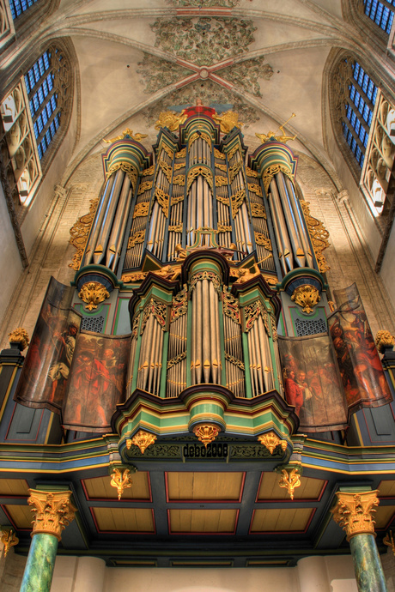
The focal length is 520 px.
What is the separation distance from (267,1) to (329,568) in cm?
1797

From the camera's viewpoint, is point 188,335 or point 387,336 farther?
point 387,336

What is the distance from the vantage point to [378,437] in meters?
8.35

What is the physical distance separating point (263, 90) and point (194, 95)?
2864mm

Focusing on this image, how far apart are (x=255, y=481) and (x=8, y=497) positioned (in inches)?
156

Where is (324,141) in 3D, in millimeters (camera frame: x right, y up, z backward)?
(4875, 5966, -19906)

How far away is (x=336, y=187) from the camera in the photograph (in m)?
18.6

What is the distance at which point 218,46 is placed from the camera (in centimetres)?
2038

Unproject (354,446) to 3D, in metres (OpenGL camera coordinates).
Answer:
(2.52, -2.42, -8.31)

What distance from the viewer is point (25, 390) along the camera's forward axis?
26.1 feet

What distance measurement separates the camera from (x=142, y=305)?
9125mm

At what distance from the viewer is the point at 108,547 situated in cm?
887

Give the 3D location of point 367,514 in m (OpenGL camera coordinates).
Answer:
(2.54, -3.27, -7.75)

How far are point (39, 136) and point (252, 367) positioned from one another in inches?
484

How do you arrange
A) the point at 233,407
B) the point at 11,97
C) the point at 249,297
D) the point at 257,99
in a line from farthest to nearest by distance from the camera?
the point at 257,99 → the point at 11,97 → the point at 249,297 → the point at 233,407

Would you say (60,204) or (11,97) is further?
(60,204)

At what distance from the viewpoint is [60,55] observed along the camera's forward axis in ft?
59.6

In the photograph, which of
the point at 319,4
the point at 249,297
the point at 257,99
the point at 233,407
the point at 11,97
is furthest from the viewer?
the point at 257,99

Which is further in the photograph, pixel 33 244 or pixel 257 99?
pixel 257 99

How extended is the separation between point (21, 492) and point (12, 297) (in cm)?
687

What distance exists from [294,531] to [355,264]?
337 inches

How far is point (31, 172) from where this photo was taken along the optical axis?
15531 millimetres

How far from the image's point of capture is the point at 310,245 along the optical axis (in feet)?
43.7
